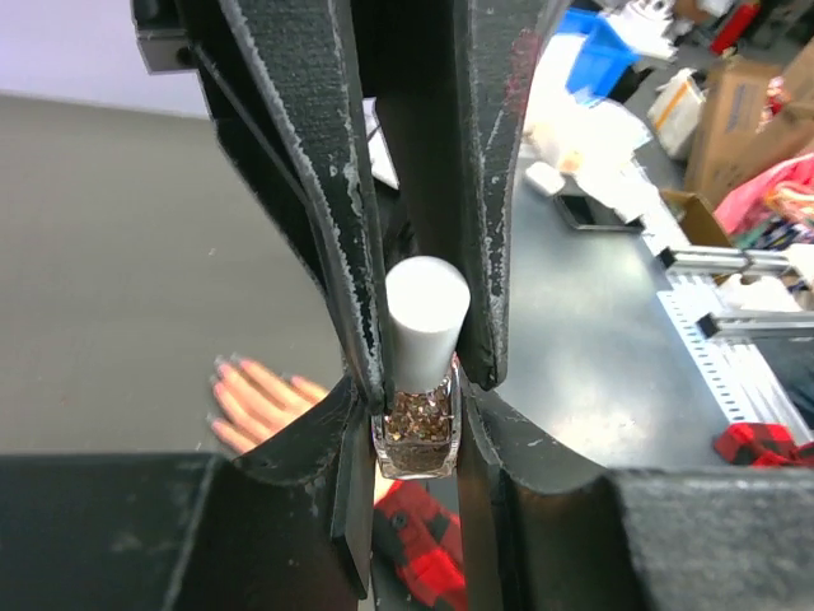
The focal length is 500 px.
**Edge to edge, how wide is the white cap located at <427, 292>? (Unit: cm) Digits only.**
1.2

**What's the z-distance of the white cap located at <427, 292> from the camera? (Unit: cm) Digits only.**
8.8

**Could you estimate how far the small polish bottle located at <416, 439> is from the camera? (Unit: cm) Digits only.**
11.3

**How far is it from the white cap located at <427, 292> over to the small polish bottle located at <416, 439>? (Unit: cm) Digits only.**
4.1

